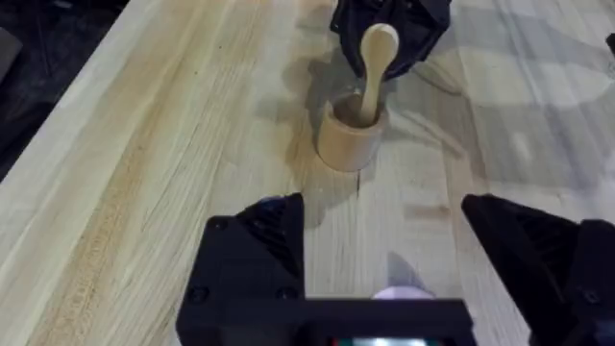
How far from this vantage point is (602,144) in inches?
16.08

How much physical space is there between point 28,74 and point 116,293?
1.677 metres

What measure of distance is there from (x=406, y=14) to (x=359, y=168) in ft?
0.465

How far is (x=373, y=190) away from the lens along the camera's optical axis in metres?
0.341

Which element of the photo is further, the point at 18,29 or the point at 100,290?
the point at 18,29

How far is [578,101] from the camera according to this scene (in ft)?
1.467

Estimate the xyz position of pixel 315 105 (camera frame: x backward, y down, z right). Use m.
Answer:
(-0.396, -0.081, 0.012)

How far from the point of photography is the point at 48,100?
4.663ft

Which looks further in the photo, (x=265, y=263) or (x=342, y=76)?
(x=342, y=76)

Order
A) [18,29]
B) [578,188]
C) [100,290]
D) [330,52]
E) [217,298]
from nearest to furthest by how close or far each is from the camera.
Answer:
[217,298] < [100,290] < [578,188] < [330,52] < [18,29]

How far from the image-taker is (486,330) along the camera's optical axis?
27.8 centimetres

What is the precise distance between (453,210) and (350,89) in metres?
0.181

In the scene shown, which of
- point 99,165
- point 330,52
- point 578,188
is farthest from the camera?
point 330,52

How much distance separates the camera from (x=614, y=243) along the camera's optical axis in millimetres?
125

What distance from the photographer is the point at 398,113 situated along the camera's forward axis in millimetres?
402

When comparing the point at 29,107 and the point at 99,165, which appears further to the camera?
the point at 29,107

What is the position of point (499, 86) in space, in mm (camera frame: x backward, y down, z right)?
(-447, -114, 248)

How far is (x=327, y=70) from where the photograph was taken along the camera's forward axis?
43.1 cm

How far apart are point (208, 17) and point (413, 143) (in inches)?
12.37

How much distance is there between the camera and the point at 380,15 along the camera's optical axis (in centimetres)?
28.0

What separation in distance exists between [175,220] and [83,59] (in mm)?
1645

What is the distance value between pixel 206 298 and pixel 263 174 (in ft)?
0.769

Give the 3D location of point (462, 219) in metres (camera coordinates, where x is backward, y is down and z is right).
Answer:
(-0.333, 0.041, 0.150)
